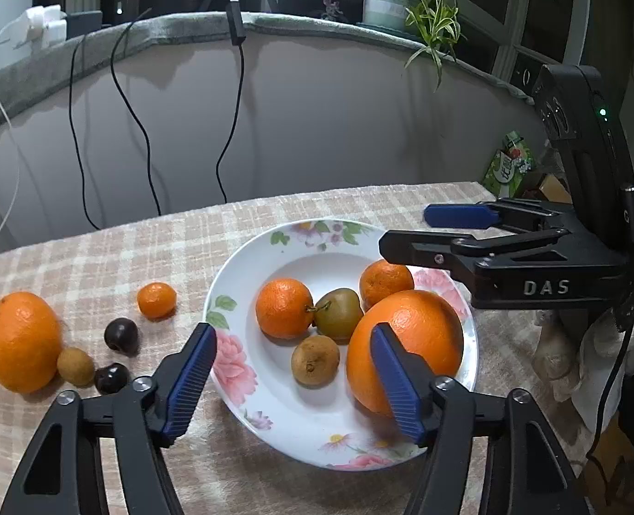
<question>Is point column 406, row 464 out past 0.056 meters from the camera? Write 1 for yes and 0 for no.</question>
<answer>1</answer>
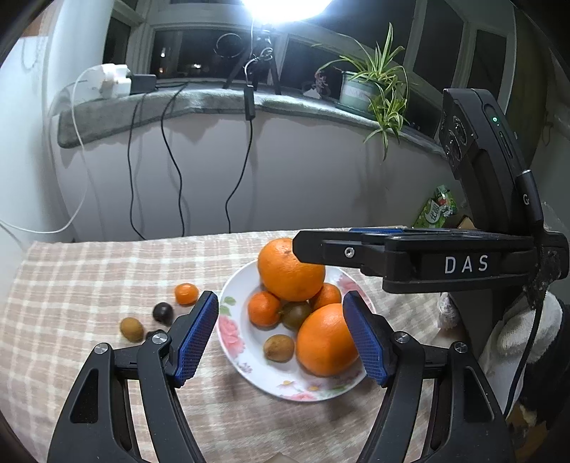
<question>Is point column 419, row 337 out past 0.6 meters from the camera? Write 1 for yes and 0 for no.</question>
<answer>0</answer>
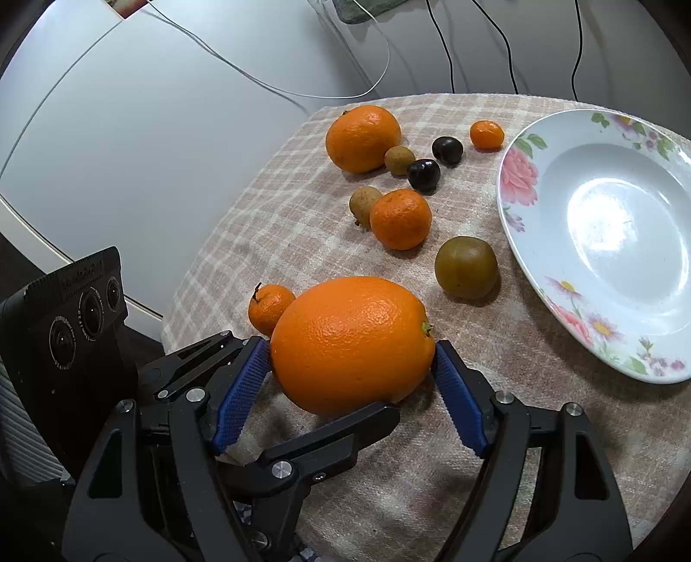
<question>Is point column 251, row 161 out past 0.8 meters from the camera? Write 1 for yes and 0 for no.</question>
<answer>0</answer>
